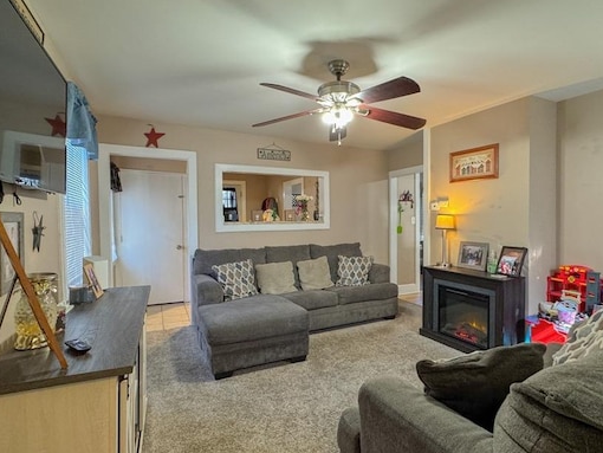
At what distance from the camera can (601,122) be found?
9.51 ft

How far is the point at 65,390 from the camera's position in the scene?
117 cm

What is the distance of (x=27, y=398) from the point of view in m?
1.14

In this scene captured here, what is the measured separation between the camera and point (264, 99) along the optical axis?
3461mm

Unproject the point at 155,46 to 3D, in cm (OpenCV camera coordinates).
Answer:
(-97, -122, 246)

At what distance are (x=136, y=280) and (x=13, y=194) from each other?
3920mm

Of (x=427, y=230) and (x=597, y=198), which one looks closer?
(x=597, y=198)

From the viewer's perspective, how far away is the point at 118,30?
7.46ft

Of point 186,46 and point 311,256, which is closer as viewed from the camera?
point 186,46

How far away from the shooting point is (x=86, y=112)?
9.15 feet

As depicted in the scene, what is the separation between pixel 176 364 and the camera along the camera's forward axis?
3215 mm

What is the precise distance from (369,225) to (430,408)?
4640 mm

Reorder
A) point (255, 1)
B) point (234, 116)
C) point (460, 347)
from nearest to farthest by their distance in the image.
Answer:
point (255, 1) < point (460, 347) < point (234, 116)

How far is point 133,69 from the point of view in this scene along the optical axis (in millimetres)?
2847

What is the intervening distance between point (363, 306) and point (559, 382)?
3.47 metres

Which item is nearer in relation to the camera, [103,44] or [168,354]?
[103,44]

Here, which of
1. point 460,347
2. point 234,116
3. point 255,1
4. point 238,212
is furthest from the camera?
point 238,212

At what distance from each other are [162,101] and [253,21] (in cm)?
182

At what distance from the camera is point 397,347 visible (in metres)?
3.43

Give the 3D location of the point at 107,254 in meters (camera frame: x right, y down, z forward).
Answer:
(-2.15, 0.32, 4.09)

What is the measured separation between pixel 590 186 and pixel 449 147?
1451 mm

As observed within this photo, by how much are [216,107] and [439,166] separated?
264 cm

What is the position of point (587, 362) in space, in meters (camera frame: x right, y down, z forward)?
(0.73, 0.34, 0.82)
